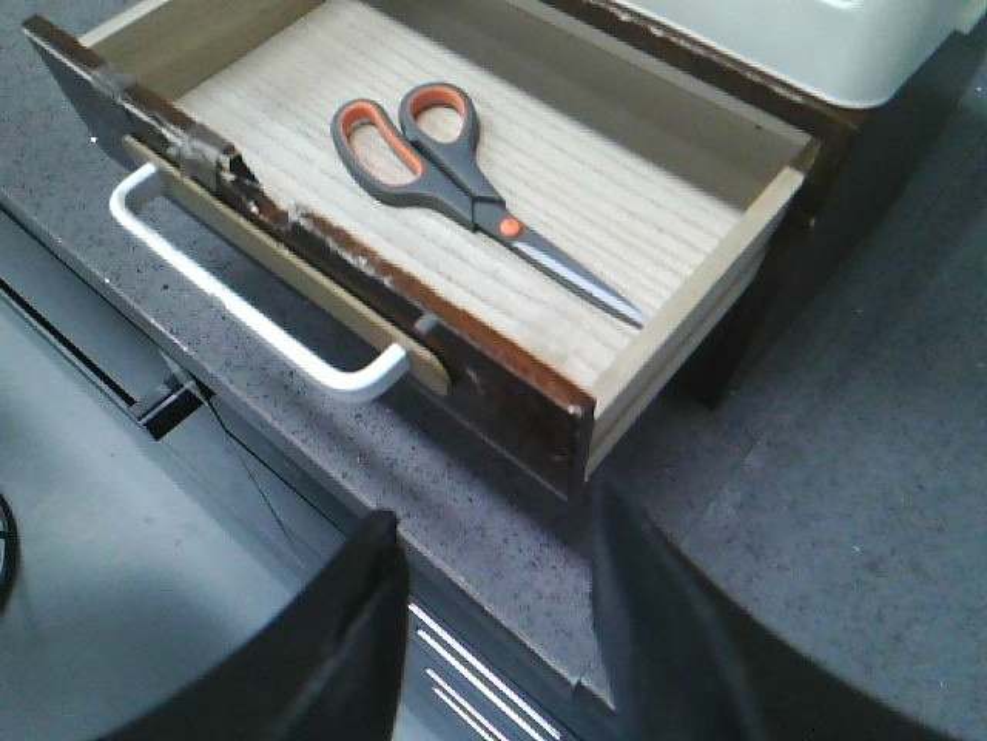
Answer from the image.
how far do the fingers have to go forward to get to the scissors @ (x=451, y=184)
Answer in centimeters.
27.7 cm.
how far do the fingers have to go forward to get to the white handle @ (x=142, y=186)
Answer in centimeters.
24.9 cm.
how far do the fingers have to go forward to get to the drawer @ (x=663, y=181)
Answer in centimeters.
28.7 cm.
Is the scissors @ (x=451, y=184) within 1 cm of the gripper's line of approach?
Nope.
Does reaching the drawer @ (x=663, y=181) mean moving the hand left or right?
Right.
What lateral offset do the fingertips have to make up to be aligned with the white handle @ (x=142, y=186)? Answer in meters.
0.160 m left.
